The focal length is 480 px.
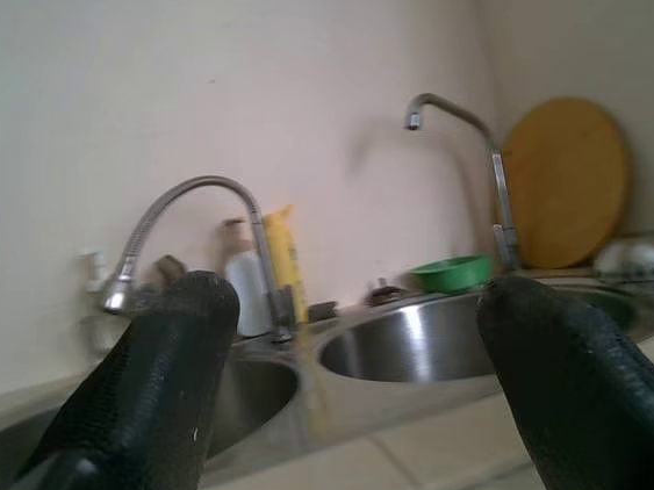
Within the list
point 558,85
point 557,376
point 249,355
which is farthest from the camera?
point 558,85

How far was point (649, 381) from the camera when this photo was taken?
6.2cm

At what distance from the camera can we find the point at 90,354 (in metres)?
0.72

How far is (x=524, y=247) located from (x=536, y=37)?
362mm

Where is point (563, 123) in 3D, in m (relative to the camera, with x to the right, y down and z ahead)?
(0.394, -0.202, 0.780)

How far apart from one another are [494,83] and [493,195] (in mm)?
220

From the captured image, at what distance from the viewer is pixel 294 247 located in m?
0.81

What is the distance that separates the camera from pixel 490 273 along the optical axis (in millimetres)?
853

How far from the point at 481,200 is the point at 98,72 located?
72.1 cm

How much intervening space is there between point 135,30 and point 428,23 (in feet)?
1.74

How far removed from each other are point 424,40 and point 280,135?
13.25 inches

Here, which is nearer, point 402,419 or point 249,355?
point 402,419

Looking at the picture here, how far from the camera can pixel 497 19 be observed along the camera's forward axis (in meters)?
0.87

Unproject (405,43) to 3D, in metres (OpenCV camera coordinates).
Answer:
(0.147, -0.377, 0.879)

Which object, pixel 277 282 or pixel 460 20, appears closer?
pixel 277 282

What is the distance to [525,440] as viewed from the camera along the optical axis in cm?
8.8

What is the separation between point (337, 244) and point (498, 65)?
0.46 metres

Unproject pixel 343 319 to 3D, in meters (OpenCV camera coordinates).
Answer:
(0.025, 0.120, 0.756)

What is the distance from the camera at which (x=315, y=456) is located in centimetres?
29.5

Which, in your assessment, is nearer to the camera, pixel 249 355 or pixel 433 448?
pixel 433 448

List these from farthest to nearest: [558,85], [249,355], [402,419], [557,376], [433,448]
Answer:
[558,85] → [249,355] → [402,419] → [433,448] → [557,376]

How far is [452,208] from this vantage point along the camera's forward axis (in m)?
0.89

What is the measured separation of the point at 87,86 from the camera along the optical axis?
0.79 m
